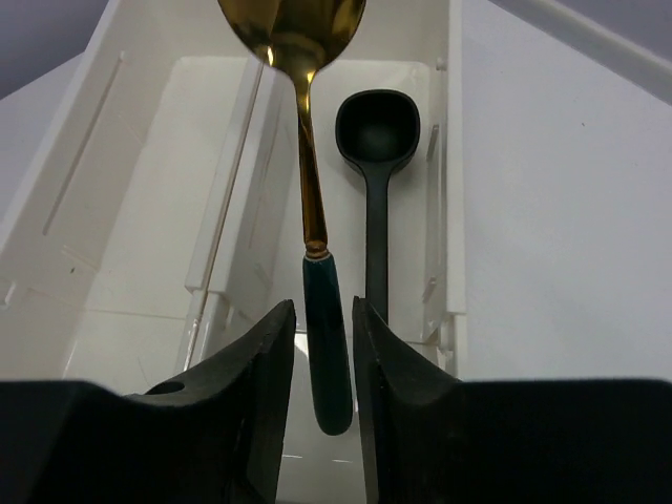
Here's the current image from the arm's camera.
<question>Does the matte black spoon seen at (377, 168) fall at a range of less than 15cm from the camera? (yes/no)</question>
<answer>No.</answer>
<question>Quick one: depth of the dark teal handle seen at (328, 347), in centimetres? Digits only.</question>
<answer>14.9</answer>
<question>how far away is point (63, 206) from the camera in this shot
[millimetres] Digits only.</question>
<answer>202</answer>
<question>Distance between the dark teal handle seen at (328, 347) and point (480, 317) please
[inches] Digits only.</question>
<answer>3.7</answer>
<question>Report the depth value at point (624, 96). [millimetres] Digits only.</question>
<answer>257</answer>
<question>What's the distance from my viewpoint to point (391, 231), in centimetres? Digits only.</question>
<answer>22.3</answer>
